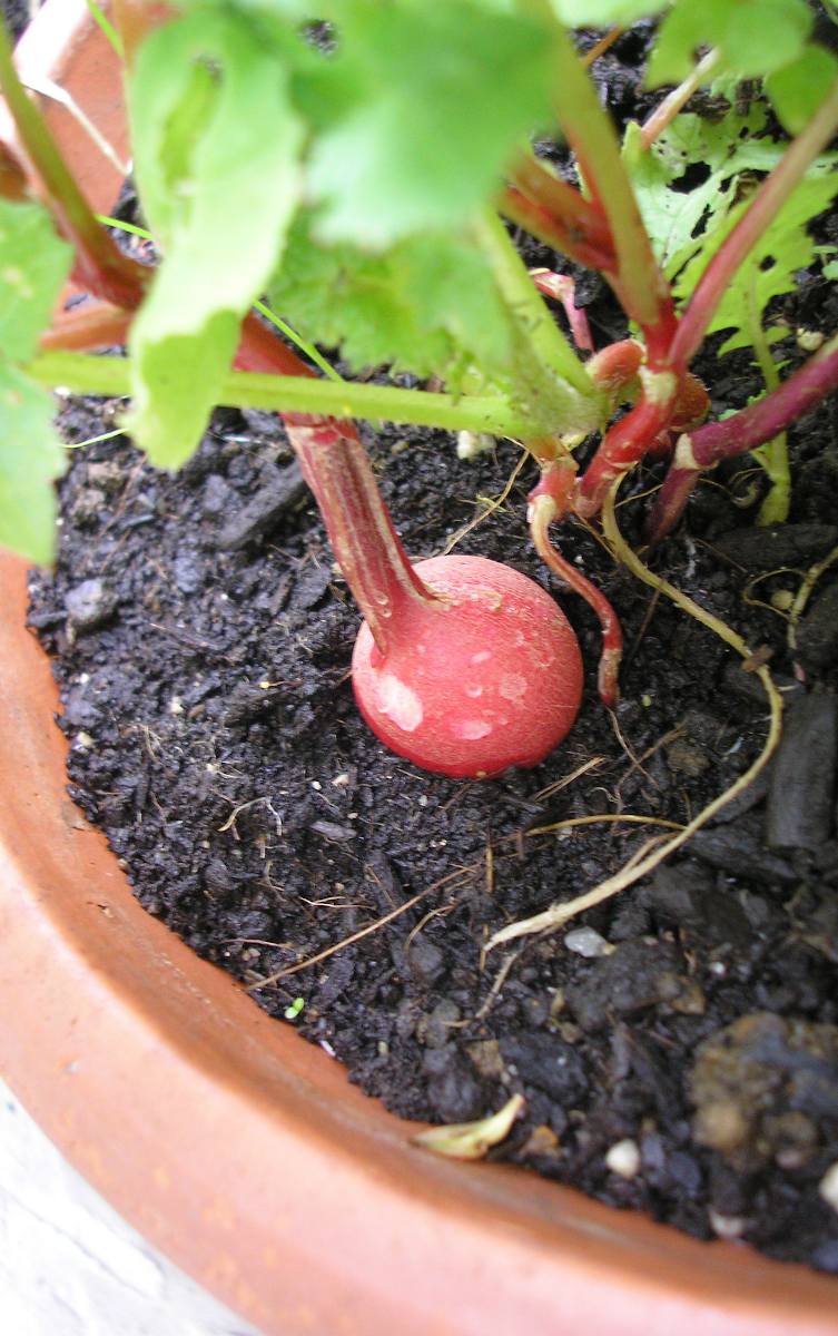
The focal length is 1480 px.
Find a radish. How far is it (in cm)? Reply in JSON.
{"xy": [440, 630], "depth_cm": 20.6}
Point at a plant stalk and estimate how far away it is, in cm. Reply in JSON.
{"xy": [299, 396], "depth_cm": 16.6}
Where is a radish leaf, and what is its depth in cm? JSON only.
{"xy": [206, 209], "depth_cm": 13.1}
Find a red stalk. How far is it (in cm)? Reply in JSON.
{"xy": [343, 495], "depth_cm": 18.6}
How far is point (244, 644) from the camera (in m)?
0.238
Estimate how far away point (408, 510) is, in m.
0.245
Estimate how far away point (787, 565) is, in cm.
21.5
